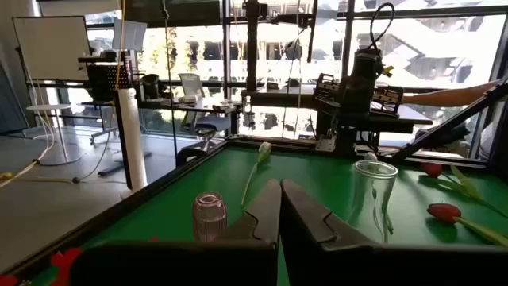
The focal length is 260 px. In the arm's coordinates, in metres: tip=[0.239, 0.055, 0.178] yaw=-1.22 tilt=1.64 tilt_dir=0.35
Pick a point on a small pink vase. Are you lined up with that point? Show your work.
Small pink vase: pixel (209, 216)
Where the gripper would land if lowered straight down: below the picture
Offset right in the picture ≈ -0.066 m
Offset up in the picture ≈ 0.178 m
Picture right, in the arm's axes = (cos(yaw), sin(yaw)) = (cos(-1.22), sin(-1.22)) = (0.344, -0.939)
Picture up, in the arm's axes = (-sin(yaw), cos(yaw)) = (0.939, 0.344)
Move = offset right × picture right + offset up × picture up = -0.066 × (0.344, -0.939) + 0.178 × (0.939, 0.344) = (0.144, 0.123) m
Goal = tip + move = (0.239, 0.055) + (0.144, 0.123) = (0.383, 0.178) m
Length of the move = √(0.144² + 0.123²) = 0.189 m
Lined up (within 0.02 m)? 0.189 ≥ 0.02, so no
